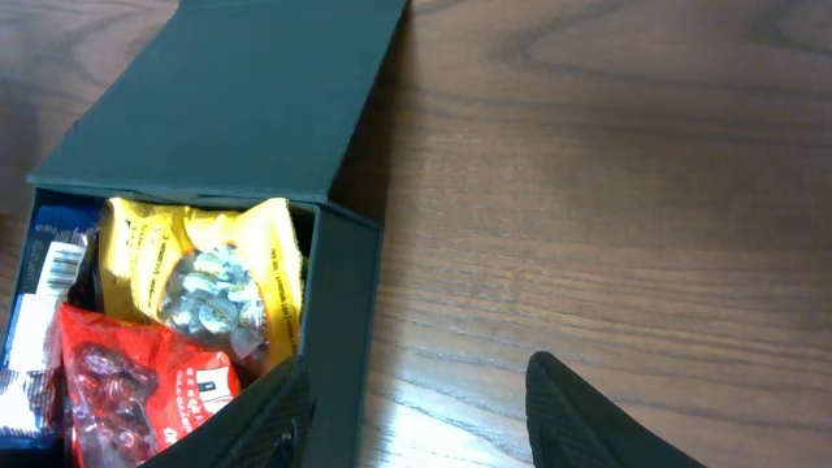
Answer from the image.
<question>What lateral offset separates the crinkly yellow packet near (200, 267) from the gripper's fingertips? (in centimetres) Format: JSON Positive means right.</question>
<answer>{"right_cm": -12.1}</answer>
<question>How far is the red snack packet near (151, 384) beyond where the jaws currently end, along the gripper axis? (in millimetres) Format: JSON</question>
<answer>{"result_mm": 94}</answer>
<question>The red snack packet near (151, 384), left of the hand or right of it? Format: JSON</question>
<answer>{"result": "left"}</answer>
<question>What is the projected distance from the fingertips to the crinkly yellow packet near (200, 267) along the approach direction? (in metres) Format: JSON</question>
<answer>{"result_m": 0.137}</answer>
